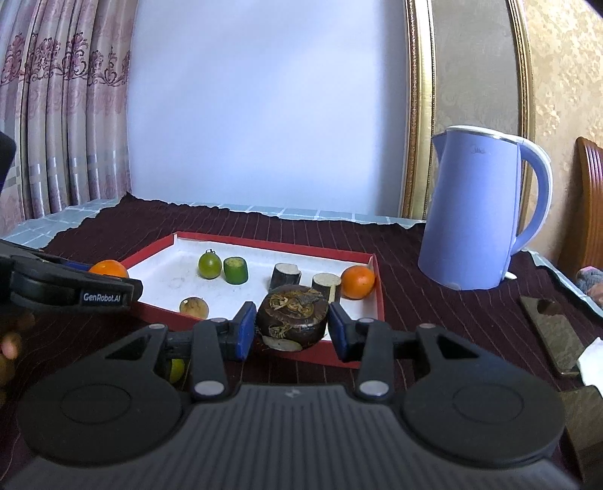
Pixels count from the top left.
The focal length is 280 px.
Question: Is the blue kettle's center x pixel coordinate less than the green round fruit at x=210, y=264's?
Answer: no

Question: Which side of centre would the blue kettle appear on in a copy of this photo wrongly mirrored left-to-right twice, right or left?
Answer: right

